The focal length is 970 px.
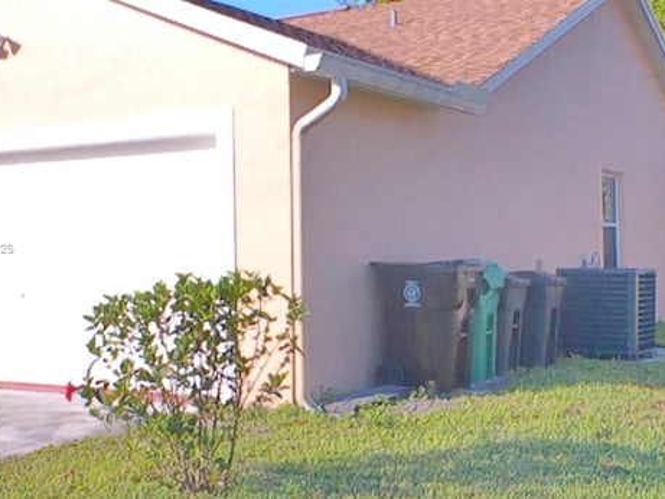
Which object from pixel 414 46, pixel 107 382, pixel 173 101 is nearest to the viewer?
pixel 107 382

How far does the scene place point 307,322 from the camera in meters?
8.20

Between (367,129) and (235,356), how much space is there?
4.08m

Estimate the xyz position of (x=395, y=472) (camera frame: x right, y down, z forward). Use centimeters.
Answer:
(39, 136, 593)

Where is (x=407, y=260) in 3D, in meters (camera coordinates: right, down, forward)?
(0.74, 0.11, 9.67)

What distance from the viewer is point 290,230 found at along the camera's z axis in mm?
8063

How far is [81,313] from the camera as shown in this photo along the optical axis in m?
9.43

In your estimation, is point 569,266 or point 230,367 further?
point 569,266

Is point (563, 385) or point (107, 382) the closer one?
point (107, 382)

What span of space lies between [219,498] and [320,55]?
3804 millimetres

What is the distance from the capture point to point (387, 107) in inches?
371

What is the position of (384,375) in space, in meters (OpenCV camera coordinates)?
(0.48, 1.17, 9.03)

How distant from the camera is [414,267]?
29.1ft

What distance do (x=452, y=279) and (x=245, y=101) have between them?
239 cm

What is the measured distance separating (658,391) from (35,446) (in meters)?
5.35

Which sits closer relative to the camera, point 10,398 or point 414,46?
point 10,398

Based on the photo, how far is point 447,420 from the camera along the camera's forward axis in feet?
24.3

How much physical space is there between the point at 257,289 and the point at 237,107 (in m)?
3.17

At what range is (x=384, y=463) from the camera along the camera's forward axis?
20.2 ft

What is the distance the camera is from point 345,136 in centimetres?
876

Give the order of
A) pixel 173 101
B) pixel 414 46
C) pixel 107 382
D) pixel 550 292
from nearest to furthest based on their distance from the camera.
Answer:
pixel 107 382, pixel 173 101, pixel 550 292, pixel 414 46

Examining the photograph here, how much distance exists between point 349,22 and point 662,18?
7261 millimetres

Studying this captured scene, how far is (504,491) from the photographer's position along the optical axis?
5.50 m
